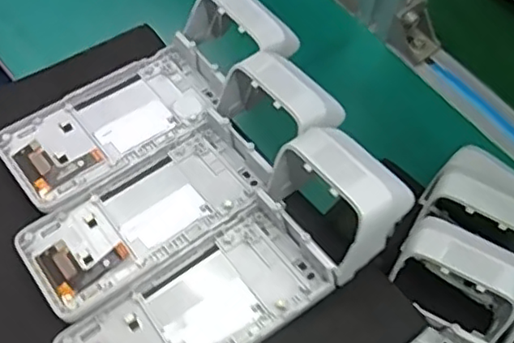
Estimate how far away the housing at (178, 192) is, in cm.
41.4
